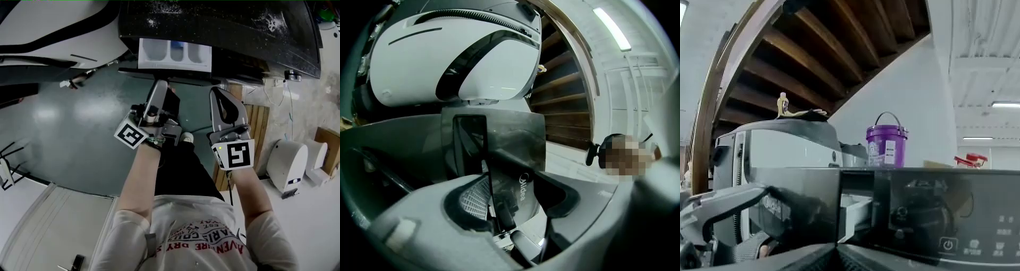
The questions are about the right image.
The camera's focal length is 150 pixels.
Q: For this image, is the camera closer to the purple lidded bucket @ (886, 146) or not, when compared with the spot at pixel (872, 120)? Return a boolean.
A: true
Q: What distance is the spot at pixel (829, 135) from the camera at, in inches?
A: Somewhere near 28 inches.
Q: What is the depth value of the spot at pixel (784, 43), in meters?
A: I'd estimate 1.09 meters.
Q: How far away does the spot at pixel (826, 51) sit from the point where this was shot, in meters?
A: The spot at pixel (826, 51) sits about 1.35 meters away.
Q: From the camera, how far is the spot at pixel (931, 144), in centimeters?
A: The camera is 152 centimeters from the spot at pixel (931, 144).
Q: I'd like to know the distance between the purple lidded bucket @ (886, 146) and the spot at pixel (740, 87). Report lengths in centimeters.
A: Looks like 136 centimeters.
